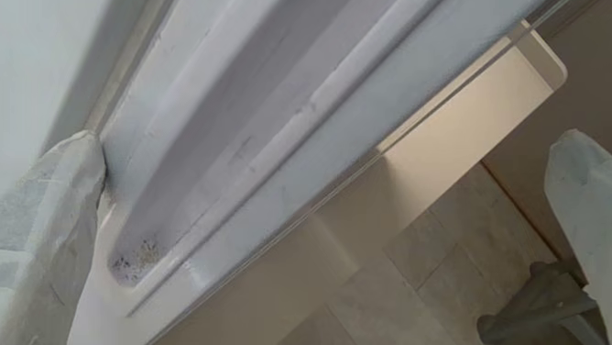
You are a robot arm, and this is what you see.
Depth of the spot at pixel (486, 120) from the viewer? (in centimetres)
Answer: 70 cm or so.
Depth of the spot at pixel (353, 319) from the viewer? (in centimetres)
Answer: 144 cm or so.
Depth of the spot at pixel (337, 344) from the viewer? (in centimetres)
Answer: 138 cm or so.
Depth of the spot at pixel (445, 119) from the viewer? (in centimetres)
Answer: 65 cm or so.
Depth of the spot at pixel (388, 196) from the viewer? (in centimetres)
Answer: 52 cm or so.
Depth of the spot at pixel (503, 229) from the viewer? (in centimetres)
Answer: 195 cm or so.
